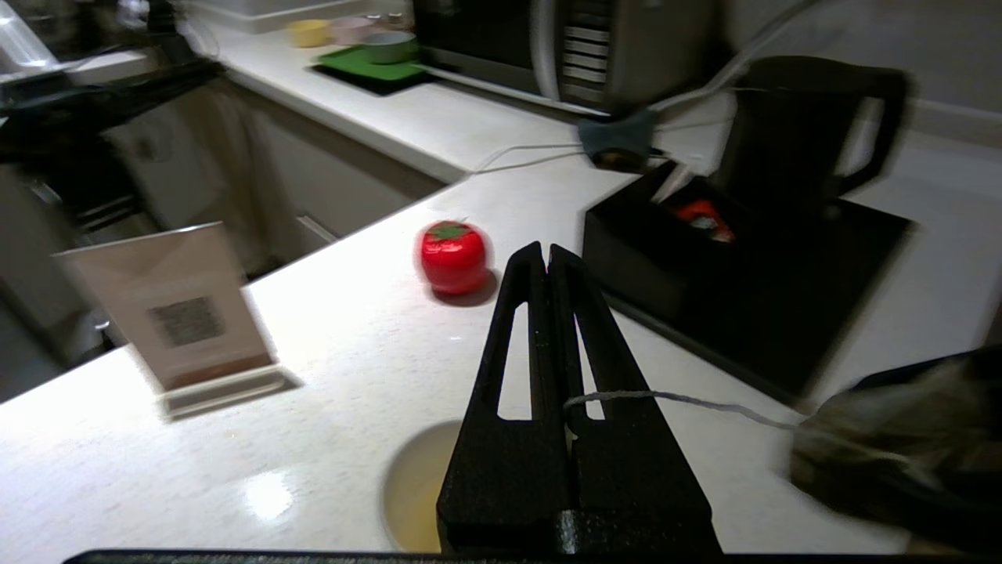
If the image were flipped top-to-bottom, would the kettle lie to the left or right of the QR-code sign?
[A] right [B] left
Answer:
A
Would pushing the kettle to the right, as seen from the camera, move it toward the QR-code sign?
[A] yes [B] no
Answer:
B
Along a one-metre shelf, which could you line up more of, end to end: the kettle or the QR-code sign?
[A] the kettle [B] the QR-code sign
Answer:
B
If a lid made to fit the QR-code sign were put over the kettle, would it be too small?
[A] no [B] yes
Answer:
B
